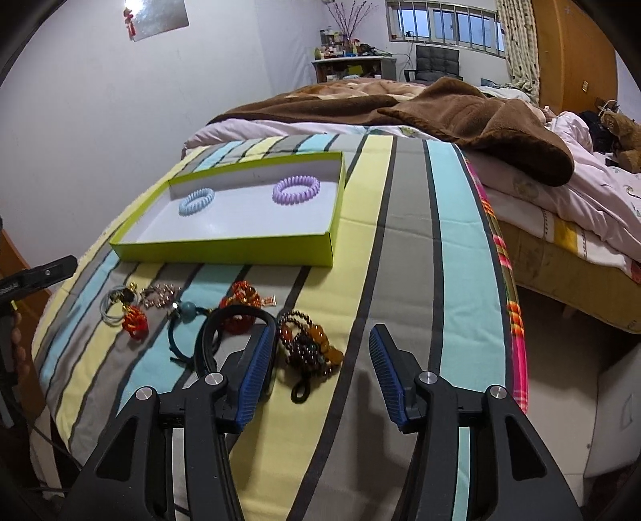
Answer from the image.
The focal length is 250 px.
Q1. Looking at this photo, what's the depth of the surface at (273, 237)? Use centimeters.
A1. It's 17.6 cm away.

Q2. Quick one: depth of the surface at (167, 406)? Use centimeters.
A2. 6.1 cm or so.

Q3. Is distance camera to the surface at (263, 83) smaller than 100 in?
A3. yes

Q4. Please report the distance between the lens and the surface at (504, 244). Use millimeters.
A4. It's roughly 185 mm from the lens.

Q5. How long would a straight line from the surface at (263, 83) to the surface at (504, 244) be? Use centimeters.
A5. Roughly 205.0 cm in a straight line.

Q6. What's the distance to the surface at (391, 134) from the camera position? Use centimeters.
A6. Its depth is about 48.0 cm.

